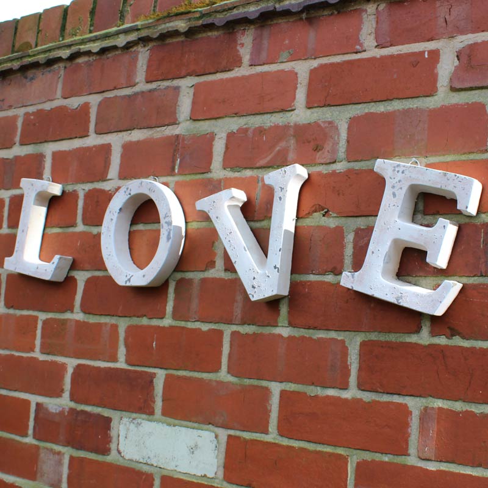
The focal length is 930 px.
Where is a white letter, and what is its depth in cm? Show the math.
Position in the image: (412, 236)
Opposite edges: (393, 302), (432, 170)
Span in the image = sqrt((432 - 393)^2 + (302 - 170)^2) = 138 px
Physical span ≈ 18.7 cm
Depth = focal length * physical span / span in the image = 930 * 18.7 / 138 = 126.0 cm
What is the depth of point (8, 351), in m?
1.646
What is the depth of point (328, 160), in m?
1.372
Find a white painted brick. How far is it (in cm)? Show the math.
Position in the image: (168, 446)
Opposite edges: (119, 435), (216, 458)
Span in the image = sqrt((216 - 119)^2 + (458 - 435)^2) = 100 px
Physical span ≈ 15.3 cm
Depth = focal length * physical span / span in the image = 930 * 15.3 / 100 = 142.3 cm
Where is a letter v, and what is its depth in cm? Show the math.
Position in the image: (246, 243)
Opposite edges: (257, 301), (268, 174)
Span in the image = sqrt((268 - 257)^2 + (301 - 174)^2) = 127 px
Physical span ≈ 18.7 cm
Depth = focal length * physical span / span in the image = 930 * 18.7 / 127 = 136.9 cm
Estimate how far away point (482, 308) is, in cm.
123.9
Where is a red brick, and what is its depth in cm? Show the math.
Position in the image: (345, 421)
Opposite edges: (279, 413), (409, 431)
Span in the image = sqrt((409 - 279)^2 + (431 - 413)^2) = 131 px
Physical span ≈ 18.2 cm
Depth = focal length * physical span / span in the image = 930 * 18.2 / 131 = 129.2 cm
